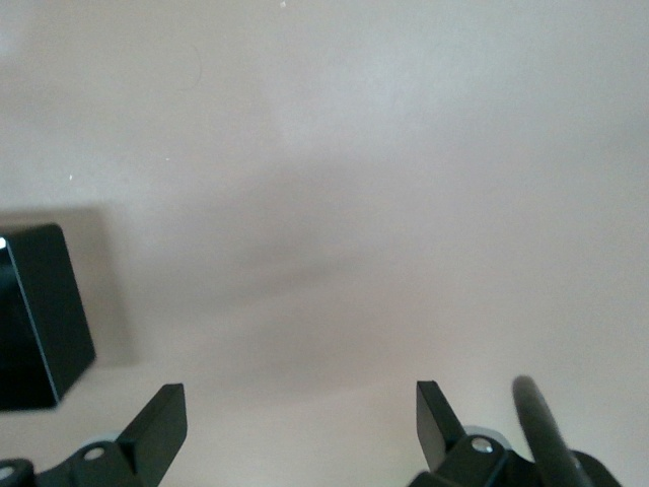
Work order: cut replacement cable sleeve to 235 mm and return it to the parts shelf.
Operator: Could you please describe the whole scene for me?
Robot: The view shows a plain, pale surface with soft shadows and a faint sheen. A dark, box-shaped object sits at the left edge, and two black gripper fingers reach in from the bottom. A dark, curved, cable-like piece also rises near the lower right.
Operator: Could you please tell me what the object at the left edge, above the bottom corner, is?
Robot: A black box-shaped object
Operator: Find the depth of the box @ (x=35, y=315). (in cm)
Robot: 48.1cm
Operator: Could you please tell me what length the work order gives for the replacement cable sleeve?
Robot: The work order gives a length of 235 mm for the cable sleeve.
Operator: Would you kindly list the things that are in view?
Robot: I can see a pale surface, a dark box-shaped object, two black gripper fingers and a dark curved cable-like piece.
